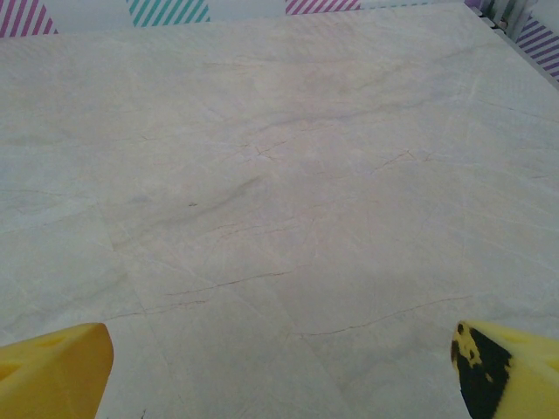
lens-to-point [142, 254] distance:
18.7 cm.
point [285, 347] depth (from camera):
15.2 cm.
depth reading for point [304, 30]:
35.1 cm.
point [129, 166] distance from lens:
23.1 cm.
